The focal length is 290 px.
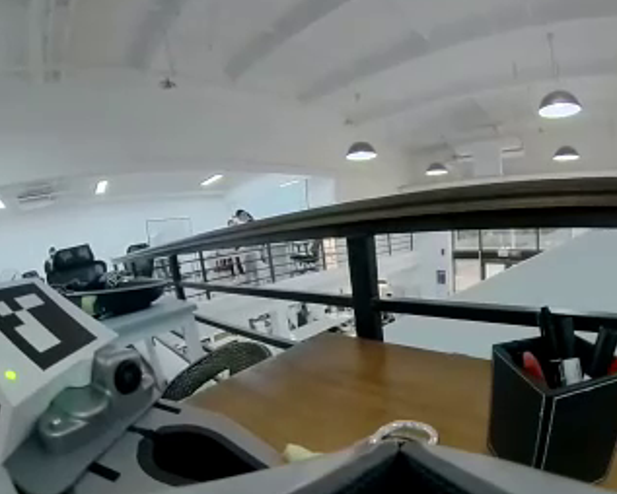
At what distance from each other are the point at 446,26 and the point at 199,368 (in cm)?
449.2

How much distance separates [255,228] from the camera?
99.0 cm

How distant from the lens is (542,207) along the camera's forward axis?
1.183ft

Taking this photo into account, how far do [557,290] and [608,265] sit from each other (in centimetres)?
38.6

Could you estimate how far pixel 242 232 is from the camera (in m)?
1.06

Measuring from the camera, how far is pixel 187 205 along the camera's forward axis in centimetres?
662.7

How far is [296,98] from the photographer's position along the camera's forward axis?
540.4 centimetres

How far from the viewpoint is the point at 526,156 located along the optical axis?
4.91 metres

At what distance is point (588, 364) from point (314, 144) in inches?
254.03

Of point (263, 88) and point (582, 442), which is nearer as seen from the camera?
point (582, 442)

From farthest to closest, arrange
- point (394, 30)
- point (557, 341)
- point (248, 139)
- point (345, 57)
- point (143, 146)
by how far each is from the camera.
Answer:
point (248, 139)
point (143, 146)
point (345, 57)
point (394, 30)
point (557, 341)

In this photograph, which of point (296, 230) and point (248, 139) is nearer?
point (296, 230)

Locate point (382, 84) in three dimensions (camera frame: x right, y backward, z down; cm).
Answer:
(110.9, -472.9, -280.9)

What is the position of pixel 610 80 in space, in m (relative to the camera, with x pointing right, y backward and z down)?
(4.396, -2.859, -2.975)

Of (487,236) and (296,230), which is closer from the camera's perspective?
(296,230)

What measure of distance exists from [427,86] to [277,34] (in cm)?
253.7

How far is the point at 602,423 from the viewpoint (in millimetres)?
119

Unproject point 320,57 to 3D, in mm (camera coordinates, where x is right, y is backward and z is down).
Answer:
(39, -4258, -2864)

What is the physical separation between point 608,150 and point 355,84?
4893mm

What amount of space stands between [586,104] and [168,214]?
8480 millimetres

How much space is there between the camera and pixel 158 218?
6279 mm

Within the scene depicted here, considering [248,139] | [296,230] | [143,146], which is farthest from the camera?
[248,139]

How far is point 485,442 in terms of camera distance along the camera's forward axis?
0.753 feet
